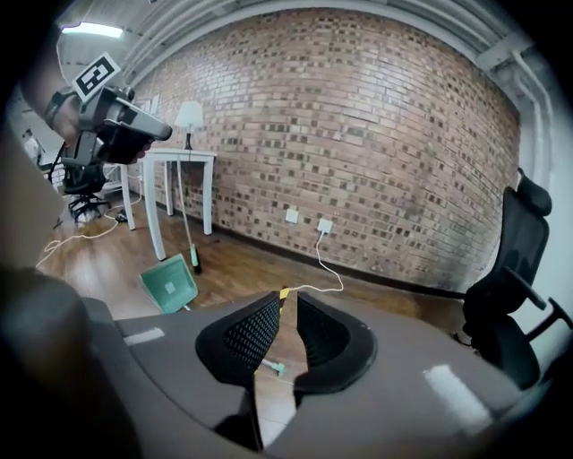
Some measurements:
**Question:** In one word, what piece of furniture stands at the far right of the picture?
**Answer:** Chair

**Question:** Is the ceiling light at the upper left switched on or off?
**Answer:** The ceiling light is switched on.

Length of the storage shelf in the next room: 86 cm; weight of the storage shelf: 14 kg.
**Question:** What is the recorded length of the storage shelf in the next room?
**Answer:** The recorded length of the storage shelf is 86 cm.

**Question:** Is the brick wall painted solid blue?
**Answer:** No, the brick wall is not painted solid blue.

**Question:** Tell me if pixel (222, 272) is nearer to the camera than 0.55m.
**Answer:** nope

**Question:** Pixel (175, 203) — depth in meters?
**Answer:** roughly 1.335m

